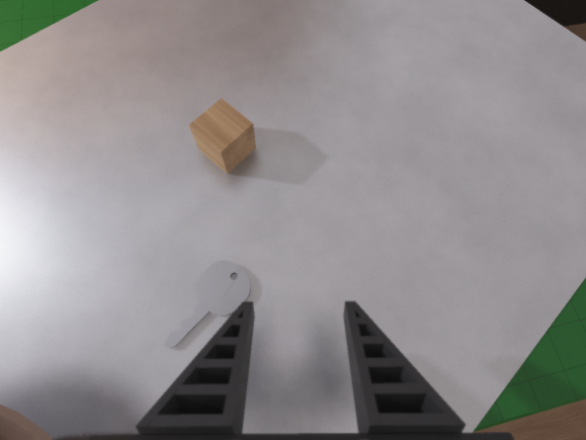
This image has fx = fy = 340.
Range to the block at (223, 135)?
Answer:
I'd say 18.7 centimetres.
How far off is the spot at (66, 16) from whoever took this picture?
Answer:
24.6 centimetres from the camera.
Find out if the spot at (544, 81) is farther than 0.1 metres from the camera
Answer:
Yes
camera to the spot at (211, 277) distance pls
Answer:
I'd say 18.2 centimetres.
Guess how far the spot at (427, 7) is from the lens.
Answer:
Roughly 26.4 centimetres from the viewpoint.
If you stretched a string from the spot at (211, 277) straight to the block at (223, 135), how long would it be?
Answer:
Estimated: 7.8 centimetres.
